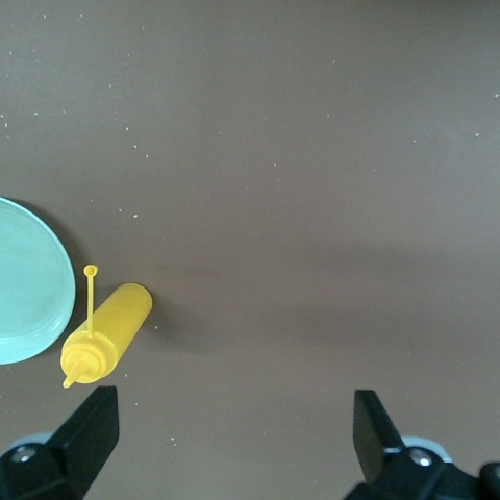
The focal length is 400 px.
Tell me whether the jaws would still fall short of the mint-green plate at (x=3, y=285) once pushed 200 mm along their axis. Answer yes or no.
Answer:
yes
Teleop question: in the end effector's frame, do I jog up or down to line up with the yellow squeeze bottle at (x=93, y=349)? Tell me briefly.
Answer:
It's down in the gripper's frame.
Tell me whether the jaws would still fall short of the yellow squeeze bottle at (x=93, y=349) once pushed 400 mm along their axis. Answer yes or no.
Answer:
no
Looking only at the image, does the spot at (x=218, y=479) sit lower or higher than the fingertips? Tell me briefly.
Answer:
The spot at (x=218, y=479) is lower in the image.
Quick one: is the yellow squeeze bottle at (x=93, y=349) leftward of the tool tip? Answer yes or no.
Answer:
yes
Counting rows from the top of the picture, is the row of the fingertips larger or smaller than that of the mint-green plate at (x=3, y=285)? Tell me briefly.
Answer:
The row number is larger for the fingertips.
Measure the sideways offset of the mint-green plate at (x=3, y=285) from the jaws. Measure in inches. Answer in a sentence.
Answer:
I need to move sideways to line up with the mint-green plate at (x=3, y=285), and the move is 11.5 in to the left.
